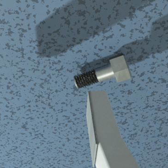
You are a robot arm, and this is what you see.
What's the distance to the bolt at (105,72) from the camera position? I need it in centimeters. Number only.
12.4
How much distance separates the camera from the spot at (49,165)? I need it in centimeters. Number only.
20.1
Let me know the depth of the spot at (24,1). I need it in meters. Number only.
0.103
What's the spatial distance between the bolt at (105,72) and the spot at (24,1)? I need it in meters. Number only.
0.052
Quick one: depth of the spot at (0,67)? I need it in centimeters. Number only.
12.6
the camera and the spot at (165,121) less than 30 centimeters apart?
Yes
